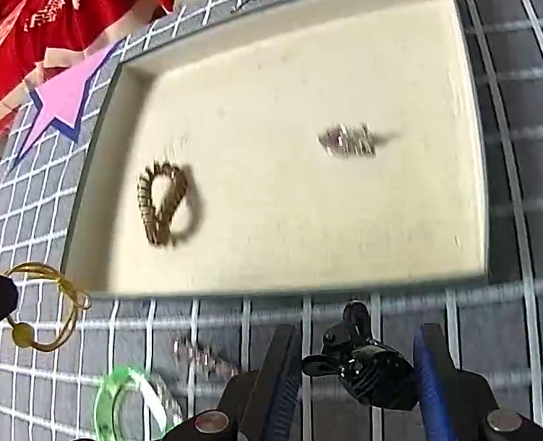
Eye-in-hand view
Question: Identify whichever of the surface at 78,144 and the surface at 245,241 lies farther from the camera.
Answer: The surface at 78,144

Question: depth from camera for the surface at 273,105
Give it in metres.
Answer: Around 0.297 m

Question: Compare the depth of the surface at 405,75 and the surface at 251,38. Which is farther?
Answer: The surface at 251,38

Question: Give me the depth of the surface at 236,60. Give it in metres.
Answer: Around 0.336 m

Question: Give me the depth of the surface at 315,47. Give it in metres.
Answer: Around 0.300 m

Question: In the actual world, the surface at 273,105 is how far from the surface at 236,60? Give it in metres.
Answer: Around 0.069 m

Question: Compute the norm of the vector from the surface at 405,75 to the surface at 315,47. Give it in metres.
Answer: Around 0.076 m

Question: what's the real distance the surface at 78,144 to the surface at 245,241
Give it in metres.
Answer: Around 0.252 m

